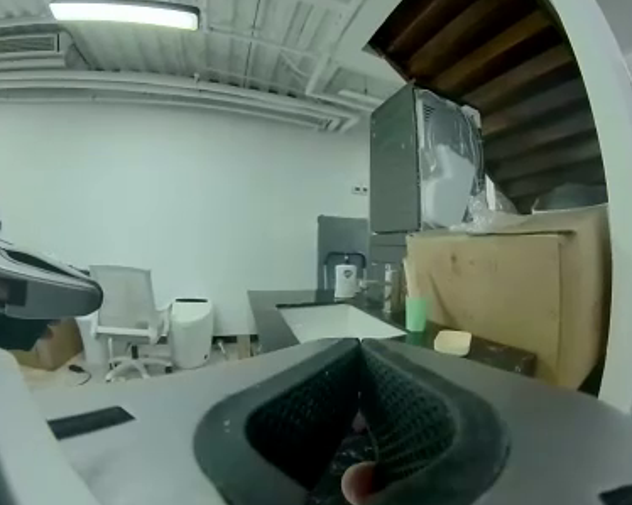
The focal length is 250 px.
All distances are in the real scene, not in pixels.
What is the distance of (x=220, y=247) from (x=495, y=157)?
112.78 inches

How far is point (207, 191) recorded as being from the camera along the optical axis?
8.552 feet

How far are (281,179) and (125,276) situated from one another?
181.3 cm

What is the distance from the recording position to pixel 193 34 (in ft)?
5.913

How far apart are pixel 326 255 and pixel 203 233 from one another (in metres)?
1.324

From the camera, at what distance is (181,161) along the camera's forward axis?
252.5 centimetres

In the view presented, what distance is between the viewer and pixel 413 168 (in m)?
1.186

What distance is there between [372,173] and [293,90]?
1.800 metres

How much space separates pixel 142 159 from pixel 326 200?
2098 millimetres

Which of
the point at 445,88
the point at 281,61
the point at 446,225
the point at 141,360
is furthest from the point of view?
the point at 281,61

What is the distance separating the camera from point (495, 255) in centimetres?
49.3

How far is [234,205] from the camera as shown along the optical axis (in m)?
2.687

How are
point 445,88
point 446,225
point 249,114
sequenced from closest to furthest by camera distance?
point 446,225, point 445,88, point 249,114

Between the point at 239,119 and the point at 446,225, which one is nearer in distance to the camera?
the point at 446,225

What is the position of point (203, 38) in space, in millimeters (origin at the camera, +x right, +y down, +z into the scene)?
(-1142, -1933, 1854)

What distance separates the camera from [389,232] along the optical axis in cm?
139.4

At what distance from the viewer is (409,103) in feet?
3.841

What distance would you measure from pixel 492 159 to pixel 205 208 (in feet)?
9.584

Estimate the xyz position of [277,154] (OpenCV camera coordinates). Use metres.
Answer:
(-0.461, -1.114, 2.827)

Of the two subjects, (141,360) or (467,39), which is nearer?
(467,39)

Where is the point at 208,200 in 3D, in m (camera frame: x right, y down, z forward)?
(-1.136, -0.523, 2.612)

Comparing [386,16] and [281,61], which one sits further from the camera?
[281,61]

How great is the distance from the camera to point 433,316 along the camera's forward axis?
2.402ft
